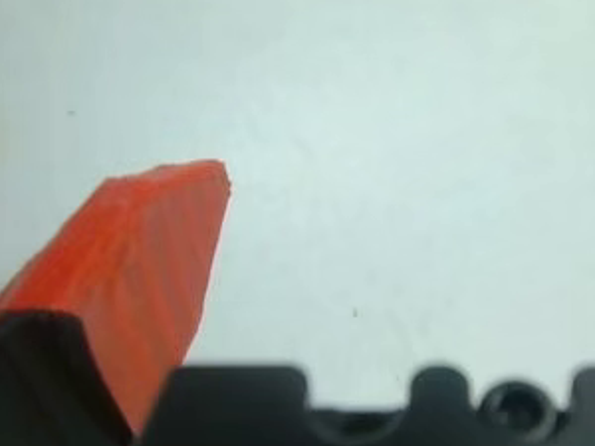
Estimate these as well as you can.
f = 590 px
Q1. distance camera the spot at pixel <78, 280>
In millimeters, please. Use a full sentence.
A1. The spot at pixel <78, 280> appears at a camera distance of 84 mm.

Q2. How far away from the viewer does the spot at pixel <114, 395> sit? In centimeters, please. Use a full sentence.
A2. The spot at pixel <114, 395> is at a depth of 8.6 cm.

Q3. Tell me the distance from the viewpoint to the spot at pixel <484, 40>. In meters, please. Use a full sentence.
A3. Relative to the camera, the spot at pixel <484, 40> sits at a depth of 0.389 m.

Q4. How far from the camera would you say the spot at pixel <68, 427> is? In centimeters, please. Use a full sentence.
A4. Relative to the camera, the spot at pixel <68, 427> sits at a depth of 8.7 cm.

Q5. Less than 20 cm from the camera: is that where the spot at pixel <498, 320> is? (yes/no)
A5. No

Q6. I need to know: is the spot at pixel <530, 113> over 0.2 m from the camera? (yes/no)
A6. Yes

